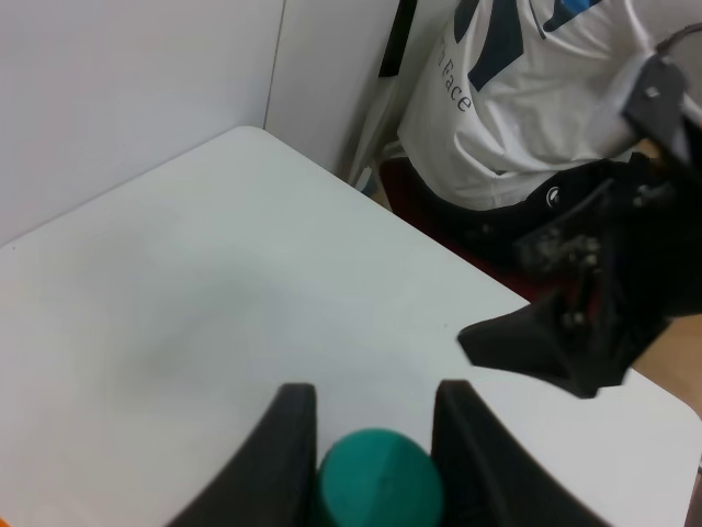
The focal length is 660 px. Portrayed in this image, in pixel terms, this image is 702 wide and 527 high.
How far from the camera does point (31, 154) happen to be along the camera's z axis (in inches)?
18.31

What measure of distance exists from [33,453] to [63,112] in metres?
0.227

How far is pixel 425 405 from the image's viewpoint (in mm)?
516

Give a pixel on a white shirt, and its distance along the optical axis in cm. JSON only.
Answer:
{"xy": [527, 99], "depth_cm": 77.0}

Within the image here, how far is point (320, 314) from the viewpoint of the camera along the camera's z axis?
21.74 inches

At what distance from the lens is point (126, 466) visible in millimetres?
414

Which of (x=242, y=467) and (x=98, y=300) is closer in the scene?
(x=242, y=467)

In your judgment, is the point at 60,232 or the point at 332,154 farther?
the point at 332,154

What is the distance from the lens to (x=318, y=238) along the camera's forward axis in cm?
61.7

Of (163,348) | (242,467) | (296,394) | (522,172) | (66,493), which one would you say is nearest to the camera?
(242,467)

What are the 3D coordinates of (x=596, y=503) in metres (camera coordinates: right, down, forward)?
(0.176, 0.174, 0.496)

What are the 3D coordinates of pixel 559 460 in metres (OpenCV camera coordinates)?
(0.156, 0.149, 0.515)

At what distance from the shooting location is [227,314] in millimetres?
524

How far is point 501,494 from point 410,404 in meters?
0.435

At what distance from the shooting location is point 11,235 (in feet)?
1.644

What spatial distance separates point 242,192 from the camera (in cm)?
63.3

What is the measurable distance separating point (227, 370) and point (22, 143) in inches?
8.20

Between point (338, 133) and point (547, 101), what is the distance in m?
0.301
